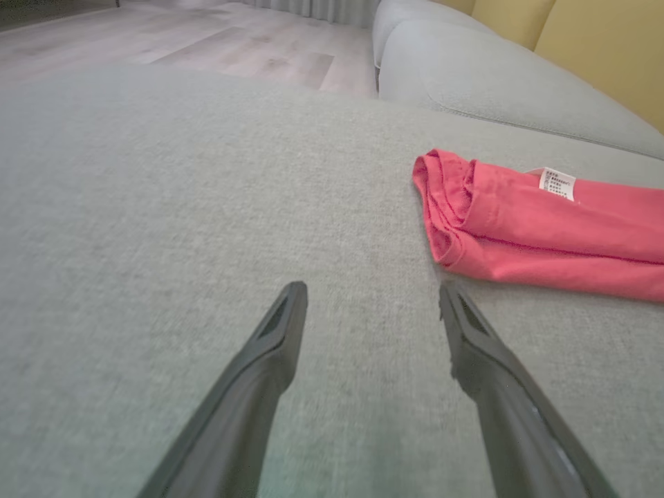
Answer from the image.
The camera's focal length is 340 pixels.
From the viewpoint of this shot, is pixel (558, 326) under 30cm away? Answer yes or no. yes
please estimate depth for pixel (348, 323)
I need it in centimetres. Its depth is about 14.4cm.
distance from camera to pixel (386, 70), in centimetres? Looks like 116.5cm.
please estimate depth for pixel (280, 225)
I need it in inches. Approximately 7.2in.
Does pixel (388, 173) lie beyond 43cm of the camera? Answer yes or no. no
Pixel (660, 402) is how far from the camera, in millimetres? The camera is 127mm from pixel (660, 402).
